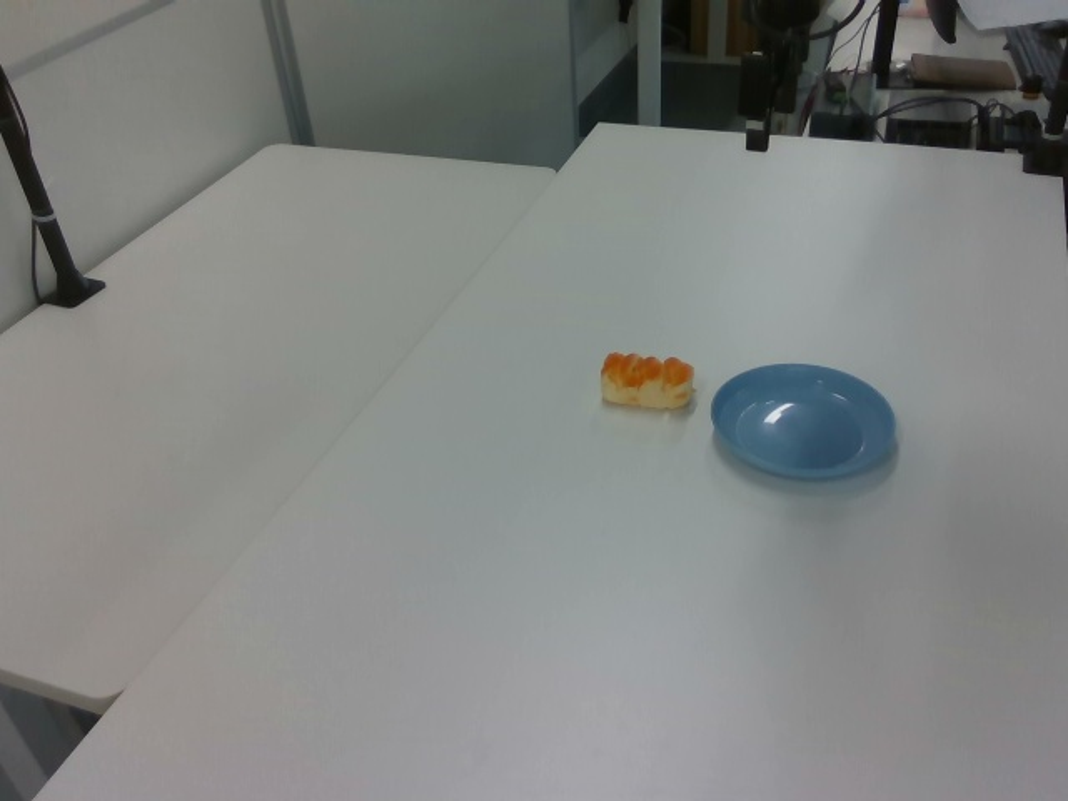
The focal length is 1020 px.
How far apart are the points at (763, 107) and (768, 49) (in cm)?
5.4
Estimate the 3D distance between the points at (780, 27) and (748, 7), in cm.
3.6
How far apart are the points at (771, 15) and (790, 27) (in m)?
0.020
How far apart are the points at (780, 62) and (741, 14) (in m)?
0.058
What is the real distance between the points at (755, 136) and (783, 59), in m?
0.074
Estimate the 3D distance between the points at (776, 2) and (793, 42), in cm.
6.8
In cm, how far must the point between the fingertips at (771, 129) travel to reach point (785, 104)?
4.4
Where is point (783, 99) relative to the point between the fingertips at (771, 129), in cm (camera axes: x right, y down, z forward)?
1.7, -3.7, 2.0
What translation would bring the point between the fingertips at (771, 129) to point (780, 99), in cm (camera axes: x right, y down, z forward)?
1.4, -3.7, 2.2
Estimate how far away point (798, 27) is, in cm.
93.7
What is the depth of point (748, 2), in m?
0.941
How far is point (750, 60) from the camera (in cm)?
93.4
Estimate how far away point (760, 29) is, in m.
0.945
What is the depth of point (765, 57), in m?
0.930
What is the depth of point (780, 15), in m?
0.929
